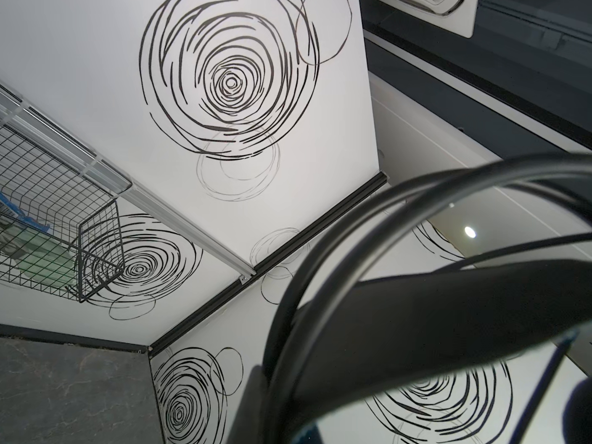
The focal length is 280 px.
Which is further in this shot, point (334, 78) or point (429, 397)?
point (429, 397)

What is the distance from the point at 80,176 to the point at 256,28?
0.366m

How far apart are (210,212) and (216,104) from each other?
25.7 cm

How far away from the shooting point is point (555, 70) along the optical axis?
1.896m

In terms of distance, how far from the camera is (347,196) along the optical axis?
919 millimetres

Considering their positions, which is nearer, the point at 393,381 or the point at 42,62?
the point at 393,381

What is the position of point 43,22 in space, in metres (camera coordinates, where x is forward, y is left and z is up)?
(0.323, 0.315, 0.233)

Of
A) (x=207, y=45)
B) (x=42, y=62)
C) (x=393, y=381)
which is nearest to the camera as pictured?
(x=393, y=381)

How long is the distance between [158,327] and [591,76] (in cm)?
259.3

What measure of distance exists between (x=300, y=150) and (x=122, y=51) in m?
0.402

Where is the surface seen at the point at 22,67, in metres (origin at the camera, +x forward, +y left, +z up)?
(0.338, 0.358, 0.189)

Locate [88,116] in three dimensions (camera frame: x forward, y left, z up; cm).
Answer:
(41.1, 32.3, 15.4)

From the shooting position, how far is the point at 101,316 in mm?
720

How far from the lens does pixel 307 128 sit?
2.103 ft

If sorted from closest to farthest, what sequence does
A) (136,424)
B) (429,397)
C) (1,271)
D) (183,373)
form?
(1,271)
(429,397)
(136,424)
(183,373)

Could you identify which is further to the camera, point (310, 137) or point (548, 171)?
point (310, 137)

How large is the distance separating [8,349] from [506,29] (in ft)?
9.437

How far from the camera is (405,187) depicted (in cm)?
9.1

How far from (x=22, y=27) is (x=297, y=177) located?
554 mm

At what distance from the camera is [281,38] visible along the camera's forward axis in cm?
48.0

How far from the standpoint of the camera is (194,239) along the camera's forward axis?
2.232 ft

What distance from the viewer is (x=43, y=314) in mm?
618

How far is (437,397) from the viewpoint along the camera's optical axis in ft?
2.181
